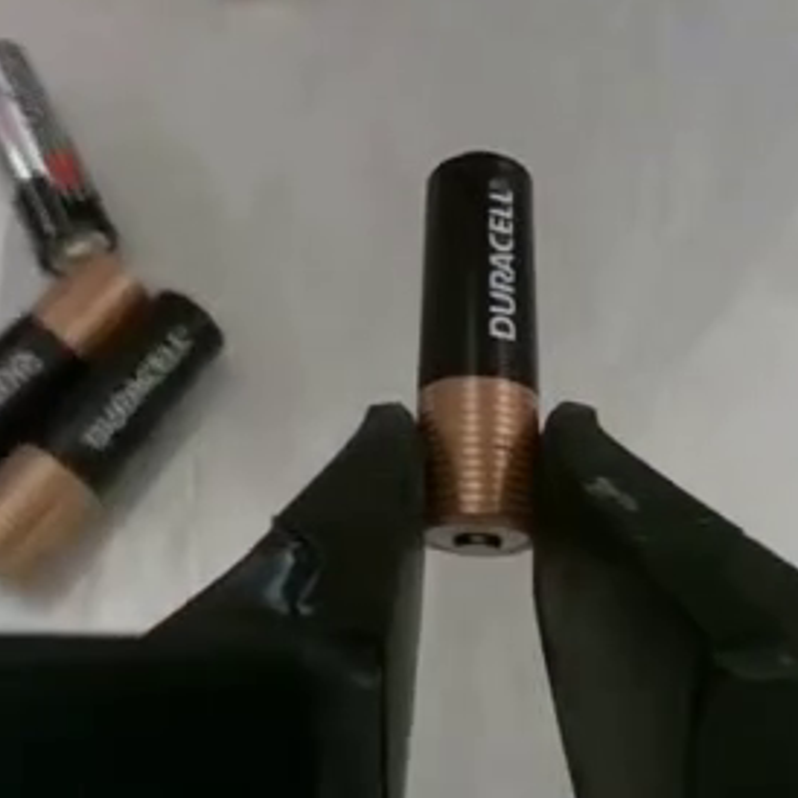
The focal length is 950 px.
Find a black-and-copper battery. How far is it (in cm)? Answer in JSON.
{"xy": [479, 345], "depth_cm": 10.2}
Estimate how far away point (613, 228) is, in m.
0.178
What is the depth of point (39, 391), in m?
0.139
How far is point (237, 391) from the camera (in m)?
0.155
